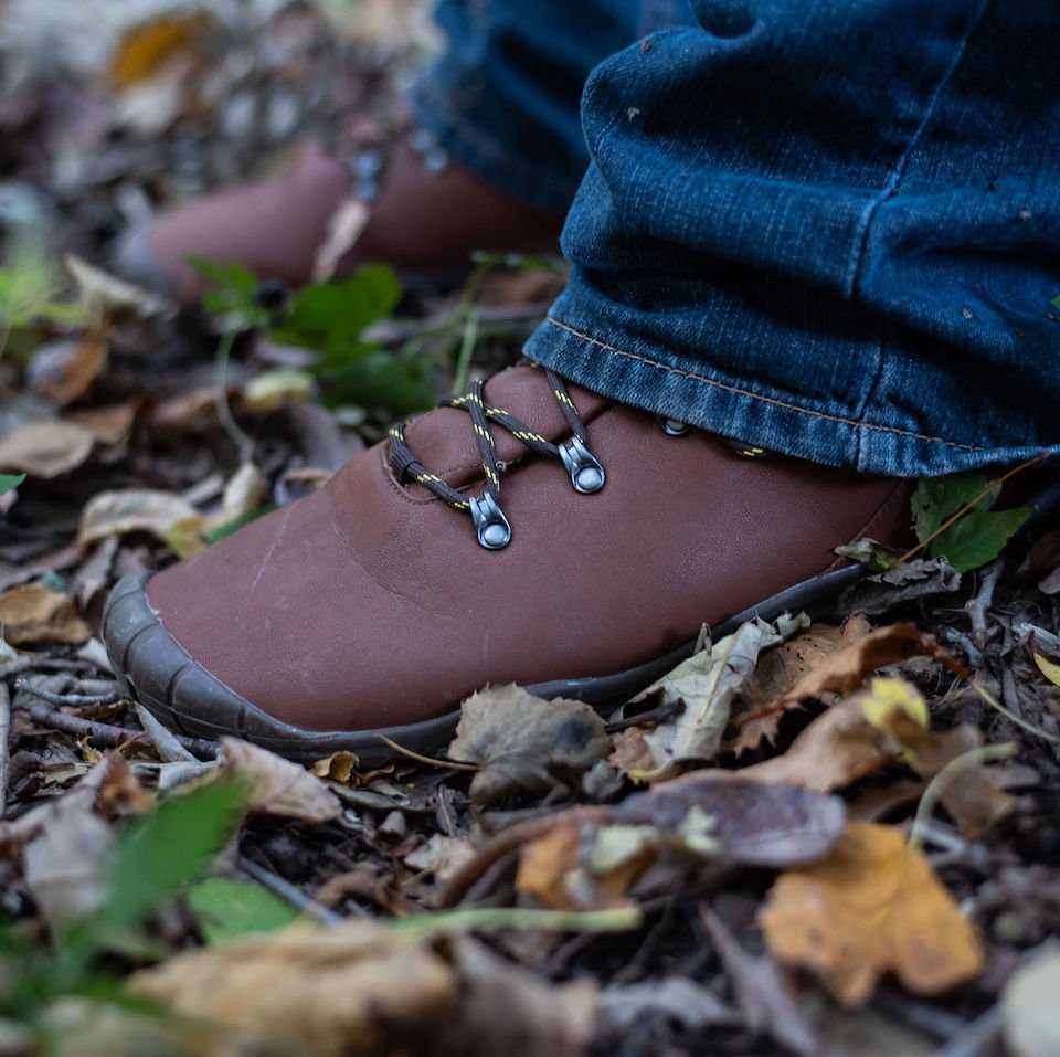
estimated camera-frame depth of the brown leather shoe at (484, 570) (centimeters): 53.9
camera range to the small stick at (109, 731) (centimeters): 55.5
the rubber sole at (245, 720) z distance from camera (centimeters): 53.8
